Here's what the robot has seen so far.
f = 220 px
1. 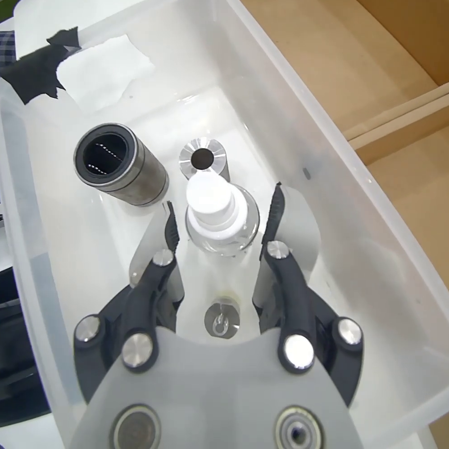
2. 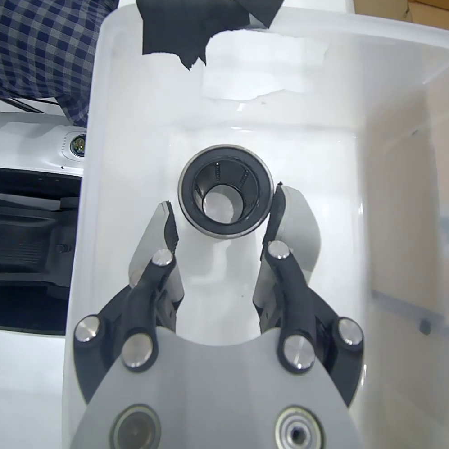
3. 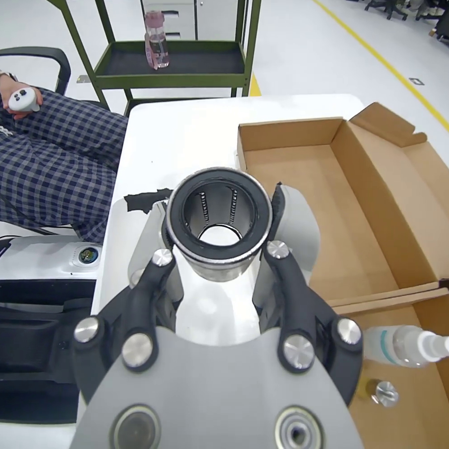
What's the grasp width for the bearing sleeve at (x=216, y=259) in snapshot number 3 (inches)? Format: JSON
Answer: {"value_in": 2.1}
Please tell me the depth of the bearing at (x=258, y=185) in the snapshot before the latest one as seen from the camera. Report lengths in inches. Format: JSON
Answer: {"value_in": 4.5}
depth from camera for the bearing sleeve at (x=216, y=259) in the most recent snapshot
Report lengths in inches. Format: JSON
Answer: {"value_in": 3.8}
